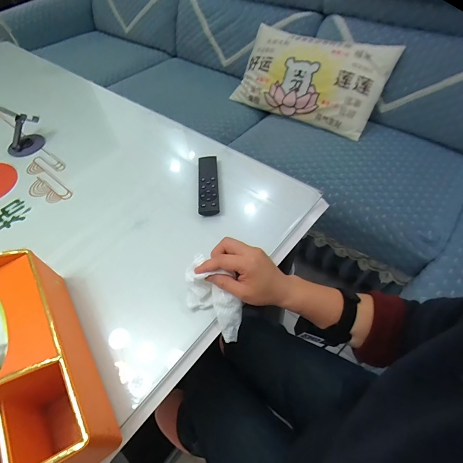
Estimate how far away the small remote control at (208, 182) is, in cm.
55.3
